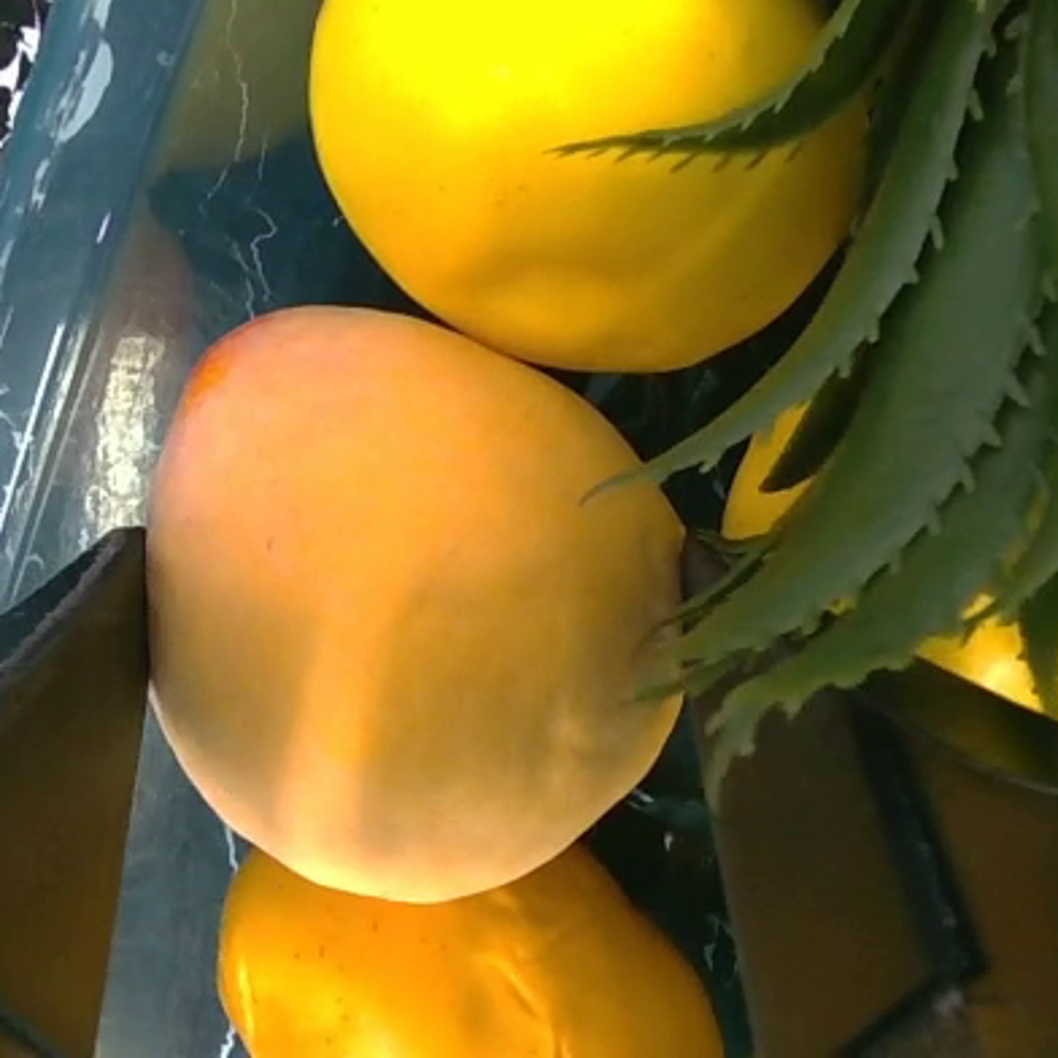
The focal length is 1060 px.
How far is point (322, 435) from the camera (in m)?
0.125
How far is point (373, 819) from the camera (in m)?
0.121
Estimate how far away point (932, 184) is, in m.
0.095
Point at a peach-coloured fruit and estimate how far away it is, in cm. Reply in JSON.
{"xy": [398, 573], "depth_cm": 12.1}
